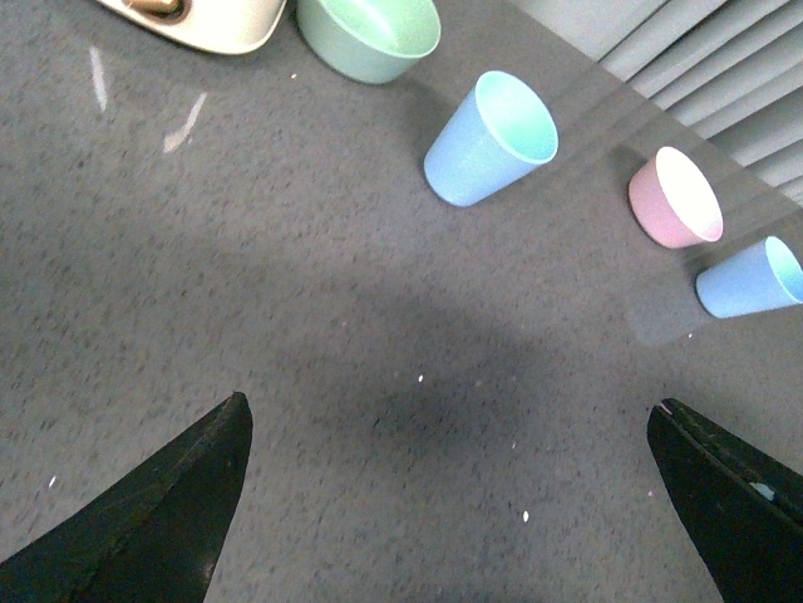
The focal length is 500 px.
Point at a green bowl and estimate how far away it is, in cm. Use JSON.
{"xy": [349, 44], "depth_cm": 35.6}
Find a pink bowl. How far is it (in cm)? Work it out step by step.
Pixel: (668, 201)
Edge pixels: (649, 162), (698, 243)
Span in the image = √((698 − 649)² + (243 − 162)²) = 95 px
Real span ≈ 10.0 cm
Depth = focal length × real span / span in the image = 500 × 10.0 / 95 = 52.6 cm
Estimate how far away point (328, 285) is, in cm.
31.8
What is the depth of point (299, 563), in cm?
24.6
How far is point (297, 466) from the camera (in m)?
0.26
